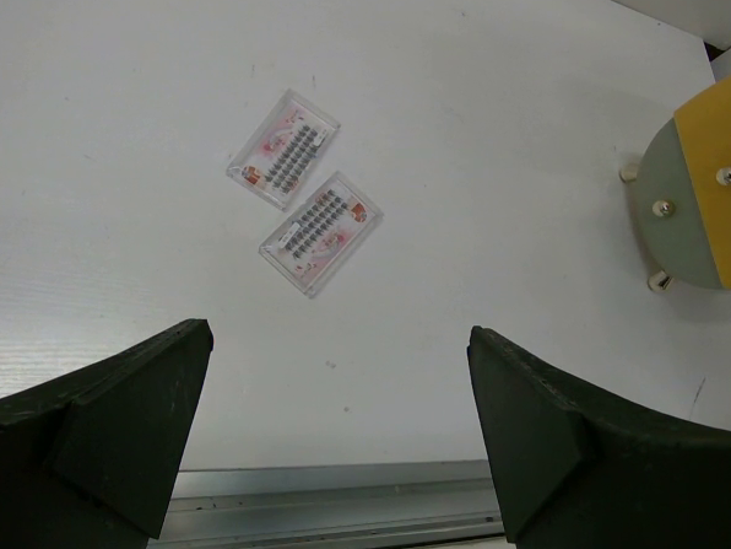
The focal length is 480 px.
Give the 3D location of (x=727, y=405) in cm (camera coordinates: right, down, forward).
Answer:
(45.5, 16.5, 60.5)

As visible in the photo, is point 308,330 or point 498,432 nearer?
point 498,432

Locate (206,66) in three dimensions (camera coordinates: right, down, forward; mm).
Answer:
(-154, -200, 463)

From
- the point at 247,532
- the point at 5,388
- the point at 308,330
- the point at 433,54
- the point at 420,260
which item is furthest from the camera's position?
the point at 433,54

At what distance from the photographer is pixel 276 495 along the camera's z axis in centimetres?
37.4

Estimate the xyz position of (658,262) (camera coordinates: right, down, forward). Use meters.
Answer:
(0.363, -0.015, 0.601)

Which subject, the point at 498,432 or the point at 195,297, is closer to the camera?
the point at 498,432

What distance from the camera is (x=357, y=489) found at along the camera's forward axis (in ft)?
1.314

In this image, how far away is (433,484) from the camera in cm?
42.8

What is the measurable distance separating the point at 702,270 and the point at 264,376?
19.68 inches

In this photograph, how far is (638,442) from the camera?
6.2 cm

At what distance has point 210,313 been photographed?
39.4 cm

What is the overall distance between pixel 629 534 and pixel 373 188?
0.446 metres

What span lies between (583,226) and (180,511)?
0.532m

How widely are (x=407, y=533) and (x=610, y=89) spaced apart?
0.666 meters

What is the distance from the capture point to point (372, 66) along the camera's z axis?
1.785ft

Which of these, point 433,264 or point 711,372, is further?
point 711,372

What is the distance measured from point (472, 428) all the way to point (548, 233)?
0.253 meters

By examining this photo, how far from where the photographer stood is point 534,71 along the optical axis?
65.6 centimetres

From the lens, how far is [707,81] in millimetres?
835

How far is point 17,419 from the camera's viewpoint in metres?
0.070

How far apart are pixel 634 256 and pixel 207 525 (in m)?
0.576

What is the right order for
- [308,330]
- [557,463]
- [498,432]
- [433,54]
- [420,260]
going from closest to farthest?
1. [557,463]
2. [498,432]
3. [308,330]
4. [420,260]
5. [433,54]
